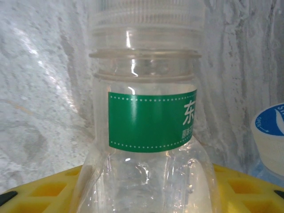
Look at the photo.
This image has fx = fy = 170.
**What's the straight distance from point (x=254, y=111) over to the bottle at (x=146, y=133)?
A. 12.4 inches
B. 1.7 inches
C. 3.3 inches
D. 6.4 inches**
C.

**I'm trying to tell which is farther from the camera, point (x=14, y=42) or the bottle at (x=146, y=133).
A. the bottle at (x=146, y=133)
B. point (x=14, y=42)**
B.

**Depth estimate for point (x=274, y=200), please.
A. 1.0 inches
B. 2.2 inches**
B.

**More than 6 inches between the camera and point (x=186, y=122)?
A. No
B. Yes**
A.

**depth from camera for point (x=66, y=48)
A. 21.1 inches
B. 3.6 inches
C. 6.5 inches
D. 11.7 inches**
B.

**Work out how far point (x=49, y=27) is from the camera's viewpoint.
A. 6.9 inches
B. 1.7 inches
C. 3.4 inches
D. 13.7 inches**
C.

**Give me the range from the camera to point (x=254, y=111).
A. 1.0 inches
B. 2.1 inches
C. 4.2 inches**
C.

